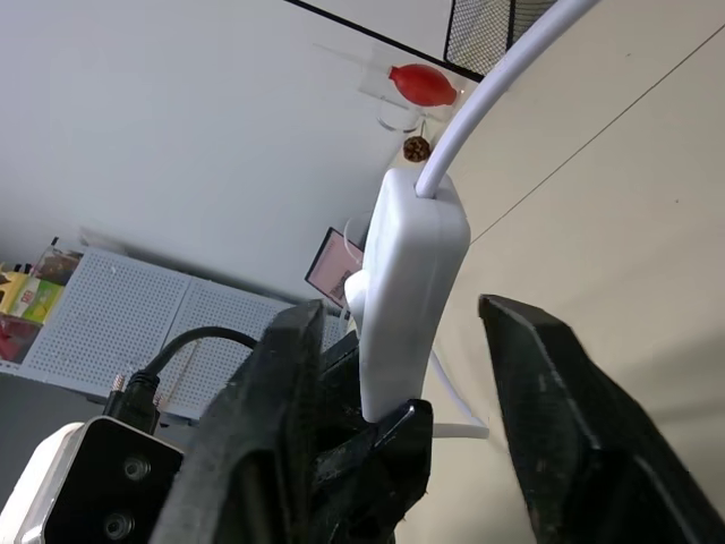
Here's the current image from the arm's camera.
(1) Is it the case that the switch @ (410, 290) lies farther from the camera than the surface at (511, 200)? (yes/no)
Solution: No.
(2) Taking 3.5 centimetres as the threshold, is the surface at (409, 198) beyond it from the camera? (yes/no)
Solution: Yes.
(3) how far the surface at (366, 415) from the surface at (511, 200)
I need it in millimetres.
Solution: That's roughly 294 millimetres.
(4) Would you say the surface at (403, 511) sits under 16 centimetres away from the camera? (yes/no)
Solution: Yes.
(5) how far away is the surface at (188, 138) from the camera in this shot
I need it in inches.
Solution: 33.7 inches.
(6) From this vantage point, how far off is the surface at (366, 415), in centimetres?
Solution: I'd estimate 9.9 centimetres.
